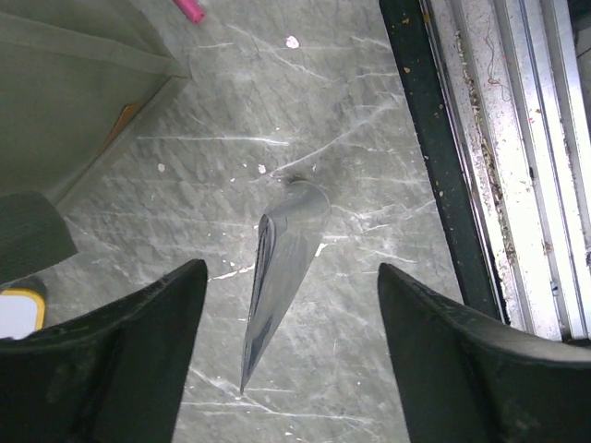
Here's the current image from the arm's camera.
depth reading for the table located at (368, 138) (m):
0.304
the spot at (299, 144) z distance from camera (m):
0.312
the spot at (90, 396) vs the spot at (553, 165) closest:
spot at (90, 396)
point-to-point distance the spot at (513, 160)–the table located at (368, 138) (m):
0.119
viewer distance to the spot at (513, 160) (m):
0.293
sensor-to-spot at (428, 144) distance (m):
0.314
the spot at (440, 419) vs the spot at (35, 30) closest:
spot at (440, 419)
